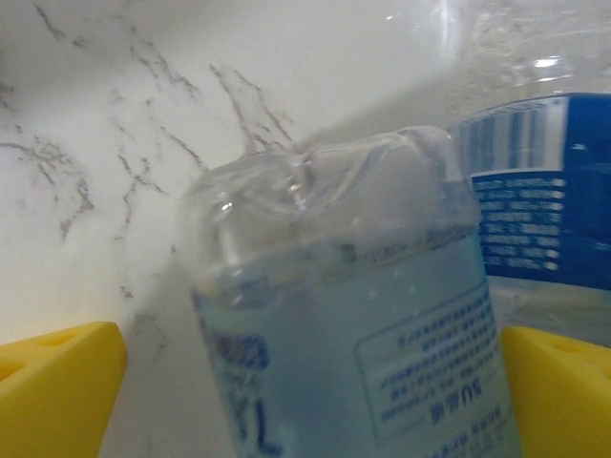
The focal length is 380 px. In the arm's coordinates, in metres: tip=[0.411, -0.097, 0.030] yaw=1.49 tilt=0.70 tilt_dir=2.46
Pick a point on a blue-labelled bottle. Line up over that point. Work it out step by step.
Blue-labelled bottle: at (544, 210)
Going straight down, the gripper lands at: (282, 328)
Offset right in the picture ≈ 0.044 m
Offset up in the picture ≈ 0.033 m
Picture right, in the arm's axes = (cos(yaw), sin(yaw)) = (cos(1.49), sin(1.49)) = (0.081, 0.997)
Picture up, in the arm's axes = (-sin(yaw), cos(yaw)) = (-0.997, 0.081)
Move = offset right * picture right + offset up * picture up = 0.044 * (0.081, 0.997) + 0.033 * (-0.997, 0.081) = (-0.029, 0.047) m
New position = tip + move = (0.411, -0.097) + (-0.029, 0.047) = (0.382, -0.050) m
Length of the move = sqrt((-0.029)^2 + 0.047^2) = 0.055 m
Lined up to begin with (within 0.02 m)? 0.055 >= 0.02, so no
